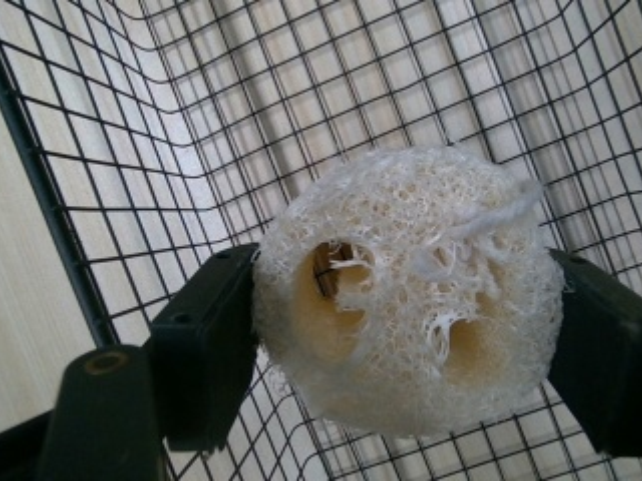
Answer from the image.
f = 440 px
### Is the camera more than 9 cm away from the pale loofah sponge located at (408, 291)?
No

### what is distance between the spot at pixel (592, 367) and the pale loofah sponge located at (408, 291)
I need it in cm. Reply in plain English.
Going straight from the spot at pixel (592, 367) to the pale loofah sponge located at (408, 291) covers 3.4 cm.

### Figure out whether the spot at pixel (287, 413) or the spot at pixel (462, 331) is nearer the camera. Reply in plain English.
Out of the spot at pixel (462, 331) and the spot at pixel (287, 413), closest to the camera is the spot at pixel (462, 331).

